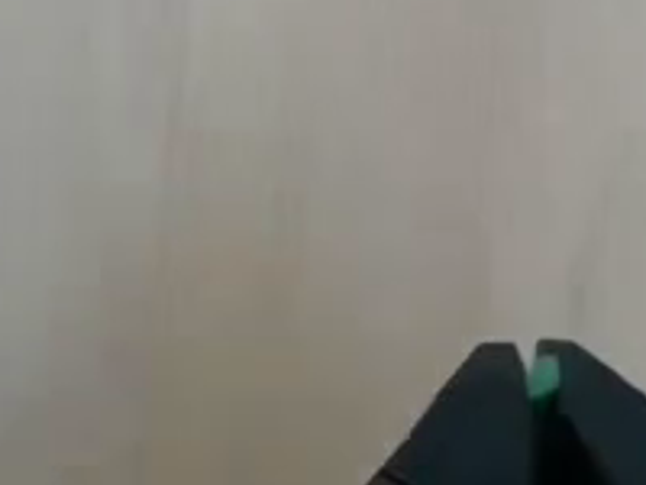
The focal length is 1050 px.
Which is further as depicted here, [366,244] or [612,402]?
[366,244]

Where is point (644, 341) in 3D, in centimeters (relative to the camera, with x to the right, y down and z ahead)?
(4.9, 1.5, 15.5)

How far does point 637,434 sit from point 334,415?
0.073 metres

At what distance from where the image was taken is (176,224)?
0.482 ft

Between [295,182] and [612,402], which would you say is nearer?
[612,402]

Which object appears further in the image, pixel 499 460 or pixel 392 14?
pixel 392 14

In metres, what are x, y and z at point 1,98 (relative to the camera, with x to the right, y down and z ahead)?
(-0.043, -0.019, 0.144)

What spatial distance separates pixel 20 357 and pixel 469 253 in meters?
0.063

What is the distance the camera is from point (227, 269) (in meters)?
0.147

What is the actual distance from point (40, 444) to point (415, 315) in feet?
0.176

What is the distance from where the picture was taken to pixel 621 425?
0.082m

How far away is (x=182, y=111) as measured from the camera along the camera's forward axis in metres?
0.148

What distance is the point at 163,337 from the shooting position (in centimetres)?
14.6

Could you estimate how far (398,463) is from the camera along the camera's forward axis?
0.249ft

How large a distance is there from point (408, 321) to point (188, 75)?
0.047 metres

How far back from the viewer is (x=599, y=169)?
6.13 inches

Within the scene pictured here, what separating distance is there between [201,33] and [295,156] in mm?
22

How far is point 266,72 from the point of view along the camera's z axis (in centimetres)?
15.0

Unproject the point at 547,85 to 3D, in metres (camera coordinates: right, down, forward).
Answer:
(0.034, -0.024, 0.155)

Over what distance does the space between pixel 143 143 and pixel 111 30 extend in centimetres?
1.6

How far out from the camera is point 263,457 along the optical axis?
14.7cm
